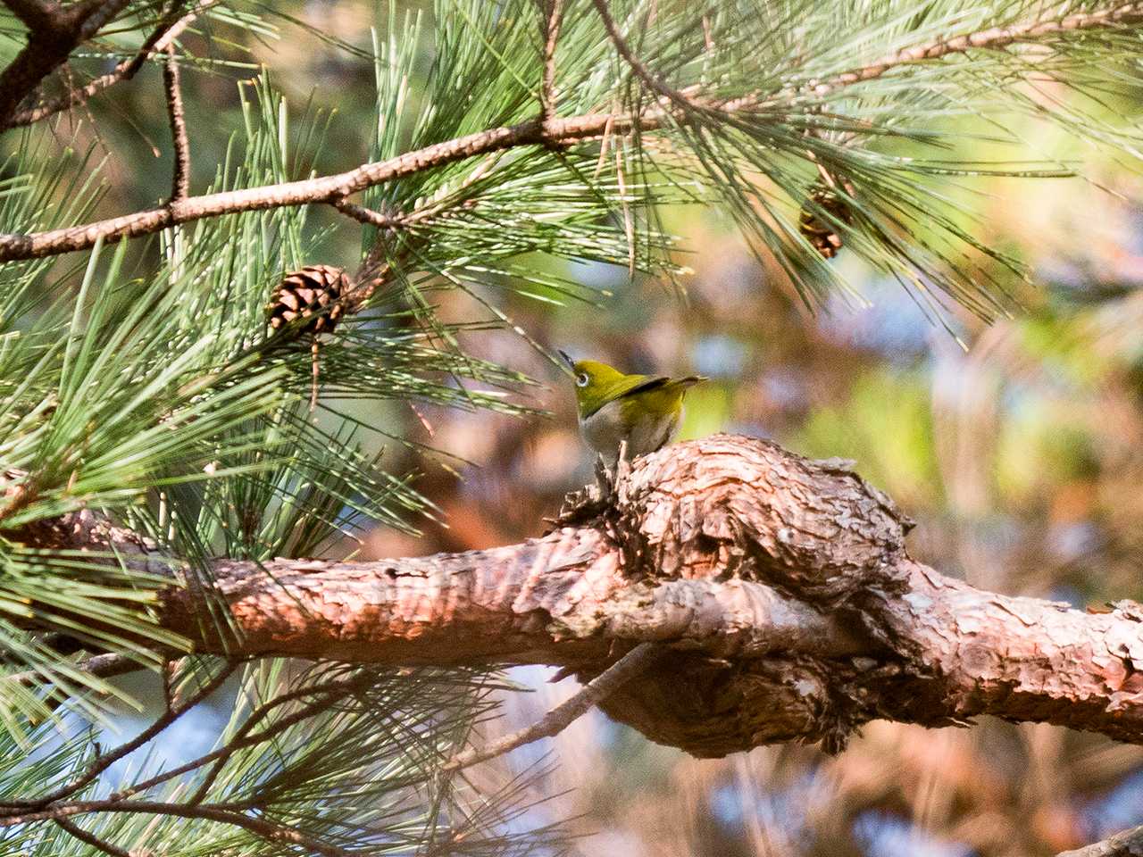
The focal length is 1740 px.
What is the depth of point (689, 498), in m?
0.98
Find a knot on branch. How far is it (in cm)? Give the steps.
Pixel: (758, 519)
Endpoints: (616, 496), (902, 542)
Span in the image = sqrt((902 - 616)^2 + (542 - 496)^2) = 290 px
Physical span ≈ 16.2 cm
Depth = focal length * physical span / span in the image = 1740 * 16.2 / 290 = 97.2 cm
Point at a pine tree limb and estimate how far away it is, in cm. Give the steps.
Pixel: (711, 595)
Endpoints: (151, 563), (1135, 644)
Span in the image = sqrt((1135 - 151)^2 + (644 - 563)^2) = 987 px
Physical span ≈ 54.5 cm
Depth = focal length * physical span / span in the image = 1740 * 54.5 / 987 = 96.1 cm
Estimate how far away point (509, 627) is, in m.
0.90
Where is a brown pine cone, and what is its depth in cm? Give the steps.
Pixel: (310, 298)
Endpoints: (268, 318), (350, 281)
Span in the image = sqrt((350 - 268)^2 + (318 - 281)^2) = 90 px
Physical span ≈ 4.8 cm
Depth = focal length * physical span / span in the image = 1740 * 4.8 / 90 = 92.8 cm
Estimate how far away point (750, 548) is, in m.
0.97
